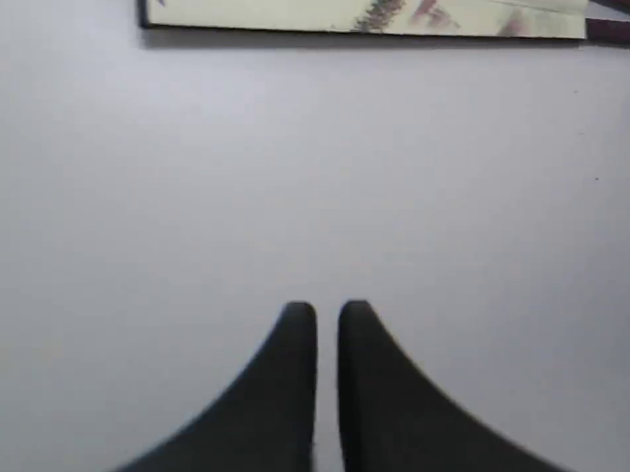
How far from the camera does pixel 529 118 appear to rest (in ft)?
0.895

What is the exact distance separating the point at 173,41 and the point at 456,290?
0.157 m

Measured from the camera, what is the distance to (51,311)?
0.723ft

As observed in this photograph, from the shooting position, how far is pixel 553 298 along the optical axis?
0.918ft

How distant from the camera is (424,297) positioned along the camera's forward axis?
0.261 m

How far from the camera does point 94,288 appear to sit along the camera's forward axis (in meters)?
0.224

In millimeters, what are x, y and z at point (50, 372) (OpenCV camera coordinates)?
(-95, 49, 222)

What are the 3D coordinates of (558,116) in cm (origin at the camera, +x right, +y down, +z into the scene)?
(11.4, -5.6, 27.7)

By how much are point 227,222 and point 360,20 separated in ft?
0.319

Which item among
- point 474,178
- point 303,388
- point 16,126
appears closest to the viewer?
point 303,388

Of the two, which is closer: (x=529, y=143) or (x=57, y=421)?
(x=57, y=421)

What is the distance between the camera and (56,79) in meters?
0.217

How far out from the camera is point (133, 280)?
22.8 cm

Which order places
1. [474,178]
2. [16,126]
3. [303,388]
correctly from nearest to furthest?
[303,388] < [16,126] < [474,178]

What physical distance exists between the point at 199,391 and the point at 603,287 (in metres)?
0.192

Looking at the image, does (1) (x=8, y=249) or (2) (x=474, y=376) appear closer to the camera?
(1) (x=8, y=249)

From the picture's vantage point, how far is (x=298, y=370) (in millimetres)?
89

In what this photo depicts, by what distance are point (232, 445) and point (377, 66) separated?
0.686 feet

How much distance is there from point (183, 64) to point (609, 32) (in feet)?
0.654

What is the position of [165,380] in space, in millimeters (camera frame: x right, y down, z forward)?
(-57, 55, 233)

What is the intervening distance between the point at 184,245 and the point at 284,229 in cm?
4.0

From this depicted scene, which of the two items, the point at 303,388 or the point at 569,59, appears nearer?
the point at 303,388

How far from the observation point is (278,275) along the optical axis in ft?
0.797
